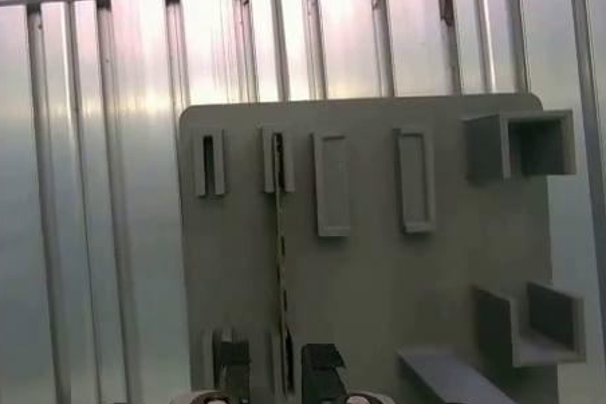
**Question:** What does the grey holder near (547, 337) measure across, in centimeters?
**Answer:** 5.1 cm.

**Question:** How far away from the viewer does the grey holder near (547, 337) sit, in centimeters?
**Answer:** 27.8 cm.

